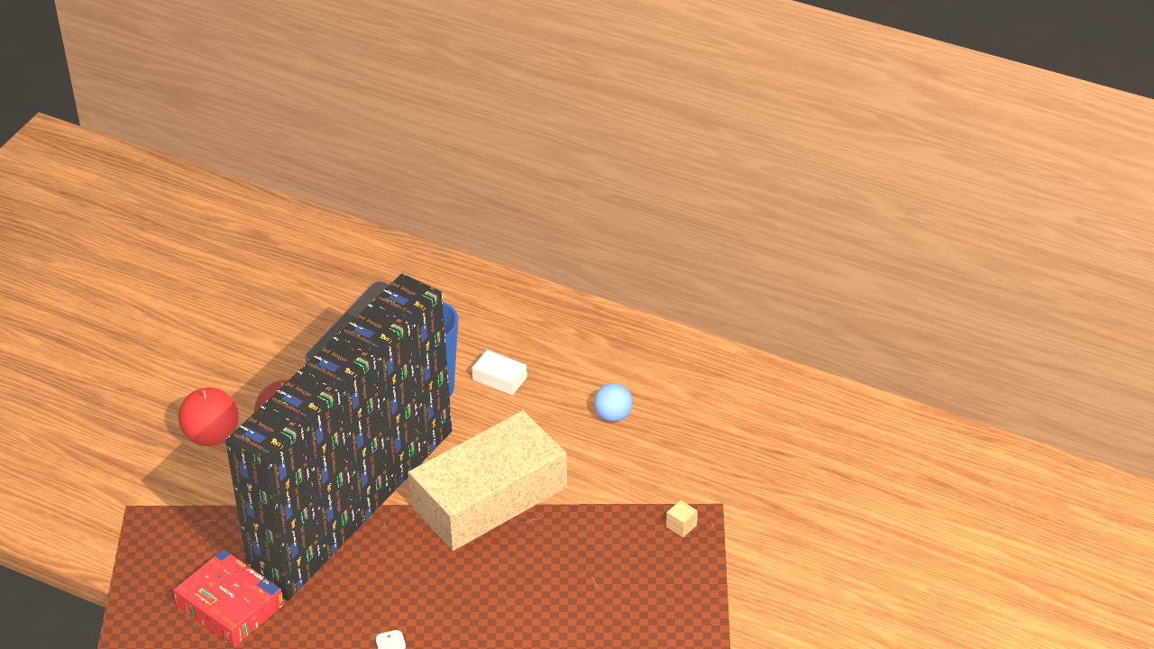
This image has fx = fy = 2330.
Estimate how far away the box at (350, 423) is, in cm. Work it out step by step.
True size ≈ 30.5 cm
Edge pixels: (241, 536), (444, 326)
Size in the image = √((444 - 241)² + (536 - 326)²) = 292 px
Distance = focal length × true size / size in the image = 2330 × 30.5 / 292 = 243.4 cm
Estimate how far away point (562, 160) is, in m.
2.73
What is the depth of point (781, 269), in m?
2.67
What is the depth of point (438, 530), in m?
2.45
